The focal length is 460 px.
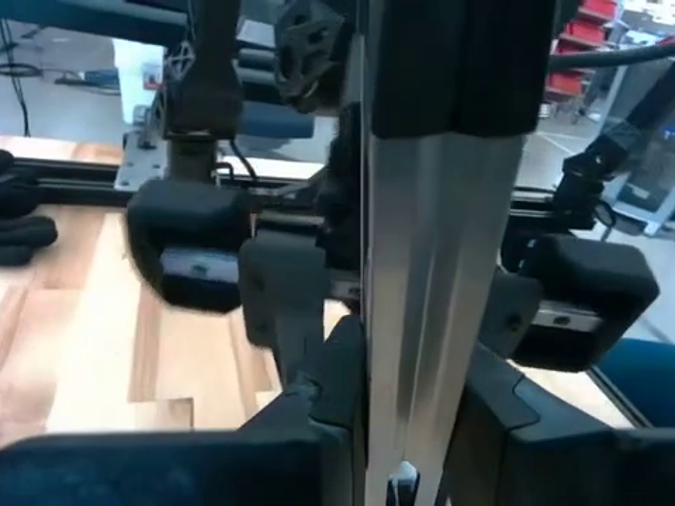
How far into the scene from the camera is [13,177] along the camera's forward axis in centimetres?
45.7

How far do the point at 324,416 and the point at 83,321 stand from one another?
0.372 m

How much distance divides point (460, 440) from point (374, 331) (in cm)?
2.7

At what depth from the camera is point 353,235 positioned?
16.9 cm

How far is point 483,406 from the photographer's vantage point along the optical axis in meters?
0.065

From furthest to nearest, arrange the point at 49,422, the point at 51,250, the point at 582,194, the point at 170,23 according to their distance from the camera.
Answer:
the point at 170,23
the point at 582,194
the point at 51,250
the point at 49,422

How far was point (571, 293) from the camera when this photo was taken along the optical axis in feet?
0.542

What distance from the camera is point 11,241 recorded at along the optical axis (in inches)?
16.40

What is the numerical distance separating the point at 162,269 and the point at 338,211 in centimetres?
7.2

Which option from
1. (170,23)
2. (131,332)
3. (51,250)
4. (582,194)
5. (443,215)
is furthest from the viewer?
(170,23)

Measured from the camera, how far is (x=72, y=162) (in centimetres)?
55.6

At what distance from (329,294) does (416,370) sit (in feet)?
0.324

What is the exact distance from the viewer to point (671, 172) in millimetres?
1876

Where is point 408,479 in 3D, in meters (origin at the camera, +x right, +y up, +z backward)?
(0.013, -0.042, -0.083)

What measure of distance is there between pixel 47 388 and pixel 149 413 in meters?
0.072

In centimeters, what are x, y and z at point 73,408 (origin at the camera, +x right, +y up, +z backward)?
(-17.4, -10.3, -30.5)

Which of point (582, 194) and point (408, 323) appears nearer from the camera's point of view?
point (408, 323)

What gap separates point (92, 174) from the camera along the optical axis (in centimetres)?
54.5

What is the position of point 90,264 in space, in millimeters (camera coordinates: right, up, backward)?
(-230, -11, -433)

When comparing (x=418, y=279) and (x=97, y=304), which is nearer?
(x=418, y=279)

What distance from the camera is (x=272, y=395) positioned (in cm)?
34.5

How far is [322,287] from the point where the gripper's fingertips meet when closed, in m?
0.050

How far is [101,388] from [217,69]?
321mm

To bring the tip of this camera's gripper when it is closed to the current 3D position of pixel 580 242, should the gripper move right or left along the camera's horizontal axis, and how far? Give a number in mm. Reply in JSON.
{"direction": "right", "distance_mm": 79}

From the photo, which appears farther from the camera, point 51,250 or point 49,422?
point 51,250

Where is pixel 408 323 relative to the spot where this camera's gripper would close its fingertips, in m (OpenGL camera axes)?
(-0.005, 0.010, 0.046)

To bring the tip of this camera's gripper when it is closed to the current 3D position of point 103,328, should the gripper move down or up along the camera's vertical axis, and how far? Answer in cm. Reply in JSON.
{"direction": "down", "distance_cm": 4.0}
